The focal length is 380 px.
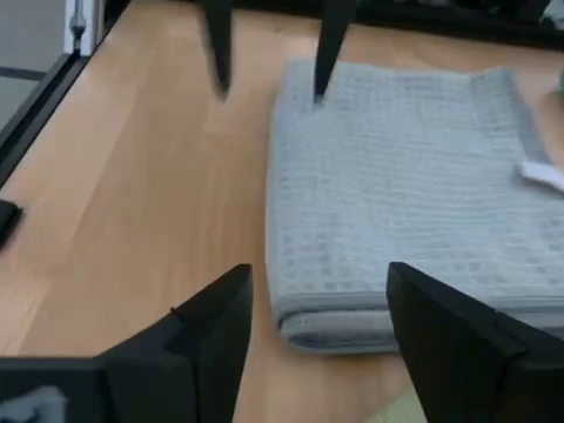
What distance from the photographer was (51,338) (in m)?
0.144

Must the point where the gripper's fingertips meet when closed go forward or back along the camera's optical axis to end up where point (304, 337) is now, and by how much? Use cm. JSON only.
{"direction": "forward", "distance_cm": 4.2}

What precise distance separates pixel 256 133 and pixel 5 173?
13.6 cm

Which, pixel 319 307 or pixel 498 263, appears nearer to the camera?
pixel 319 307

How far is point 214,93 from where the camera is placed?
25.8cm

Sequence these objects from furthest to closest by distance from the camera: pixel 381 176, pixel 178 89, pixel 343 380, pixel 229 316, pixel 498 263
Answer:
pixel 178 89 > pixel 381 176 > pixel 498 263 > pixel 343 380 > pixel 229 316

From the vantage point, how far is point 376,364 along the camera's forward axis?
0.500 feet

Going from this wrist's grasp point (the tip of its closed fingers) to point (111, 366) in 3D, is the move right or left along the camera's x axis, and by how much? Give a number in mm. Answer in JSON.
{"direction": "left", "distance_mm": 27}

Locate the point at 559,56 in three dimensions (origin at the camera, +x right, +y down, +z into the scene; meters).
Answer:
(0.265, -0.147, 0.360)

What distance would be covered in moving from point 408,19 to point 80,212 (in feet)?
1.067

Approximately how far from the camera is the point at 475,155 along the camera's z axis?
0.240 metres

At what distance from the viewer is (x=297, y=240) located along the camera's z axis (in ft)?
0.565

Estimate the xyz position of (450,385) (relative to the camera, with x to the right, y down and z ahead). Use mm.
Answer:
(33, 34, 73)

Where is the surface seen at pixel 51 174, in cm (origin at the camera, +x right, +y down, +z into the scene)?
(-12.0, -1.9, 19.7)

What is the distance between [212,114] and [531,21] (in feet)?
1.059

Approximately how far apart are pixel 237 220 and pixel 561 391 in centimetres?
15.6

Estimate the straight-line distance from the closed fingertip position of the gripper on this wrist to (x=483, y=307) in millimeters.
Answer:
45

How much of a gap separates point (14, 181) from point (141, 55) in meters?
0.136

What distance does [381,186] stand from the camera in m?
0.211

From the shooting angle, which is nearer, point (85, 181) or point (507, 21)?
point (85, 181)

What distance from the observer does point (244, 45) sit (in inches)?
11.99

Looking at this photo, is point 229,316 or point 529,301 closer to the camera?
point 229,316

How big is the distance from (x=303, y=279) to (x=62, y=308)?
0.323 feet

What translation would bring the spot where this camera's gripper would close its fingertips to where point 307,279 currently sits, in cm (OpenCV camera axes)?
(0.0, 0.9, 5.2)

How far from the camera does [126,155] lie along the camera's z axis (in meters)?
0.211

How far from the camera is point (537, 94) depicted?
0.309 m

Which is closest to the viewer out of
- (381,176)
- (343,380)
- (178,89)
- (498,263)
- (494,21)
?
(343,380)
